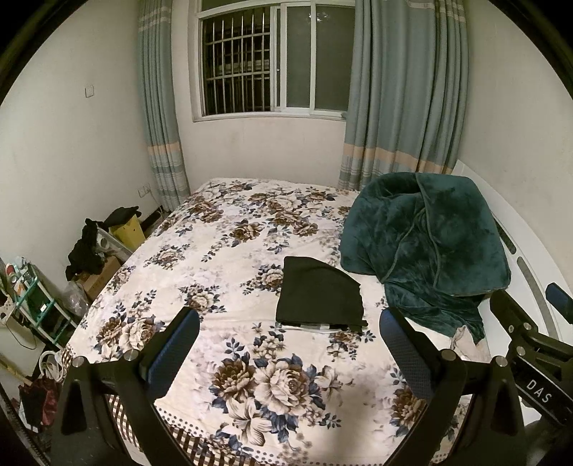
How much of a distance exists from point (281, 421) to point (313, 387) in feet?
0.47

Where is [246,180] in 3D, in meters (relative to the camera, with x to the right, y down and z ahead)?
(-0.298, -0.455, 1.584)

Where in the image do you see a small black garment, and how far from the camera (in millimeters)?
(319, 296), 723 millimeters

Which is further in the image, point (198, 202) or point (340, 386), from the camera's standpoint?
point (198, 202)

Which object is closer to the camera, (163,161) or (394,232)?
(394,232)

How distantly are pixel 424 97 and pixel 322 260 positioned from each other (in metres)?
1.33

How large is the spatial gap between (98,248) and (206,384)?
1.40 metres

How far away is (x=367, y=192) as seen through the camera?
42.87 inches

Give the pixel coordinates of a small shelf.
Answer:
(39, 305)

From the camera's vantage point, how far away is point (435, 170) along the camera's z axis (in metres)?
1.28

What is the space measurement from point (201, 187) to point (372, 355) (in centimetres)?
148.1

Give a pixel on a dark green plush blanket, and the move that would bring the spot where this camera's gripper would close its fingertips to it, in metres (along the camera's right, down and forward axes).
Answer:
[426,244], offset (0.636, -0.024, 0.726)

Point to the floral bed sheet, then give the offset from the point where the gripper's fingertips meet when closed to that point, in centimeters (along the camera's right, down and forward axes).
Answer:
(229, 251), offset (-26.1, 0.9, 86.0)

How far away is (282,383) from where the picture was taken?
0.56 m

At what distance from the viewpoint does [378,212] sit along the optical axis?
99.6 cm

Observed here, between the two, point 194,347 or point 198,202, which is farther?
point 198,202

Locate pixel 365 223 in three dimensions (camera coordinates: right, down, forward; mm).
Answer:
(370, -85, 987)

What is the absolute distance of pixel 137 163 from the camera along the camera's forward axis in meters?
1.73

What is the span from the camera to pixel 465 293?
0.67 metres

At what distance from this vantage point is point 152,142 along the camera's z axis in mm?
1640

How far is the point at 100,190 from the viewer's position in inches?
55.58
